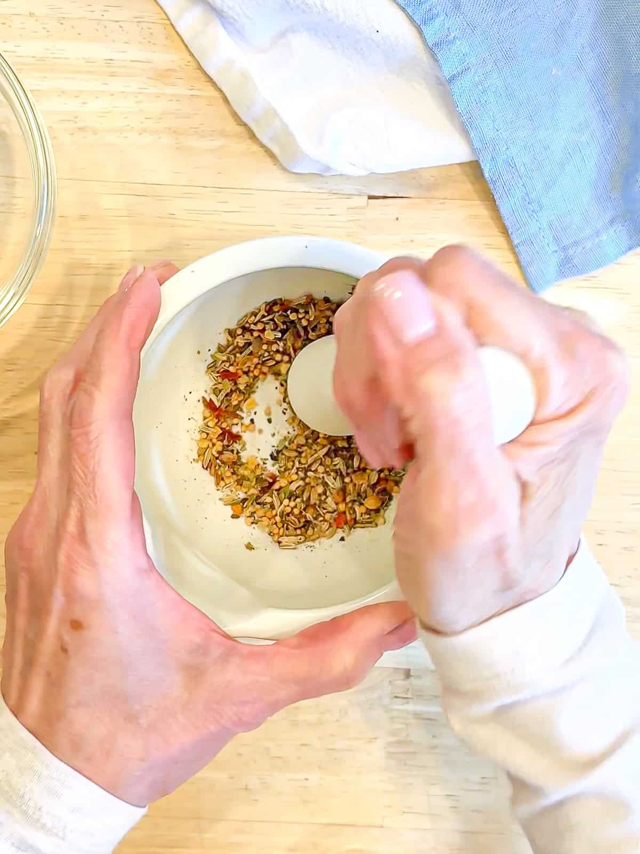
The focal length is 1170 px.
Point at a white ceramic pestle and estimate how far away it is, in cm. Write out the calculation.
Pixel: (337, 424)
Opposite edges: (288, 386), (535, 395)
Span in the image = √((535 − 288)² + (395 − 386)²) = 247 px
True span ≈ 8.5 cm
Depth = focal length × true span ÷ span in the image = 1170 × 8.5 ÷ 247 = 40.3 cm
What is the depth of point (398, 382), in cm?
29.1
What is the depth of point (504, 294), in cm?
30.9
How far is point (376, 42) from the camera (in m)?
0.421
